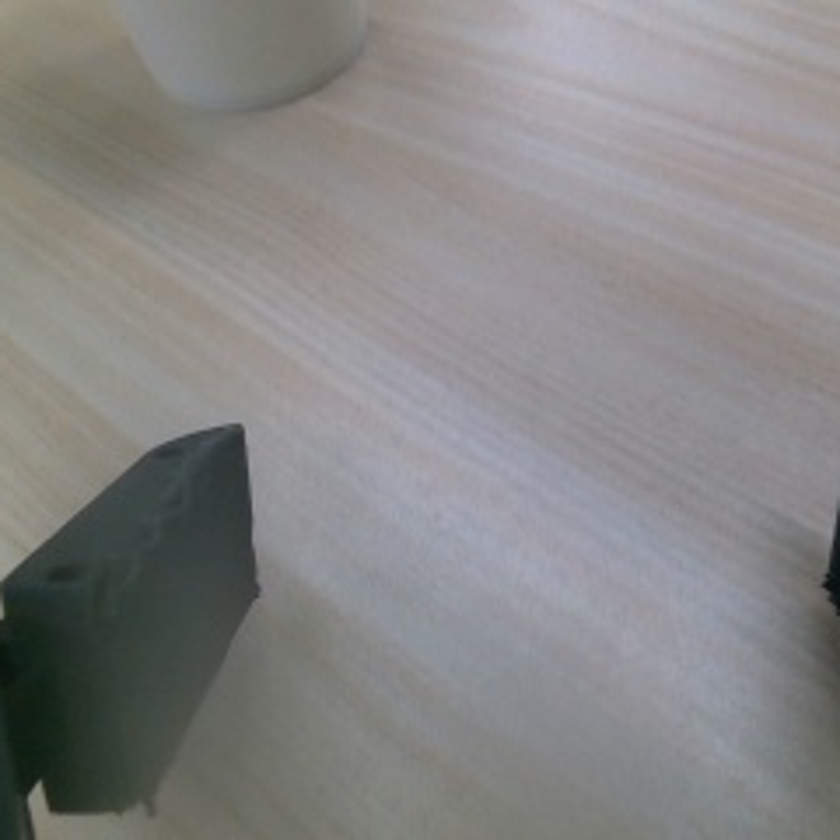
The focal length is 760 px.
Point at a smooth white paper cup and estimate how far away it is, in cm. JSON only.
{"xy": [236, 54], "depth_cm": 17.0}
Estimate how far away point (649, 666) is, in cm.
10.6
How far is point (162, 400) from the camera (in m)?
0.133
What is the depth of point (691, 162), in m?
0.159
